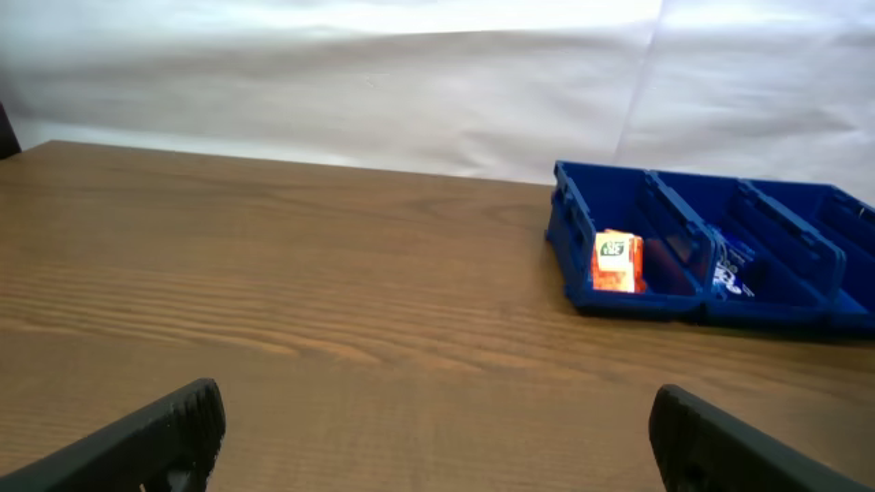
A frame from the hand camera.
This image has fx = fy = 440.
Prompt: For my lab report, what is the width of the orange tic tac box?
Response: roughly 4.3 cm

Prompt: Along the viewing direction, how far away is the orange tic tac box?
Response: It's roughly 37.8 cm from the lens.

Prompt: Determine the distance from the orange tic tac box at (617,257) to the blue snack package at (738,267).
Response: My estimate is 13.7 cm.

